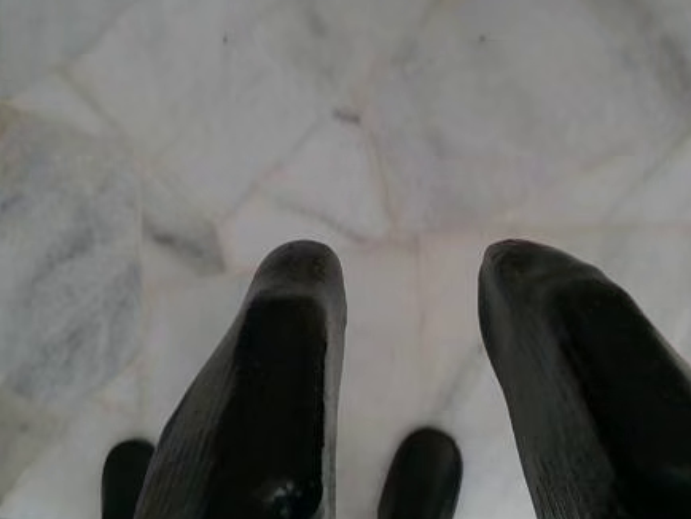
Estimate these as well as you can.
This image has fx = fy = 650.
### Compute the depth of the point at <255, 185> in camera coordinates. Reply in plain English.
Estimated at 755 mm.

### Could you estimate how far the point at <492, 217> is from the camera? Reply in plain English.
It's roughly 707 mm from the lens.

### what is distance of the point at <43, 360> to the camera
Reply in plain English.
Roughly 753 mm.

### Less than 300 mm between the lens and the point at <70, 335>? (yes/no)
No

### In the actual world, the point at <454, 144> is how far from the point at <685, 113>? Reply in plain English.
About 252 mm apart.

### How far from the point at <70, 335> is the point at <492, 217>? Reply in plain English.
My estimate is 504 mm.

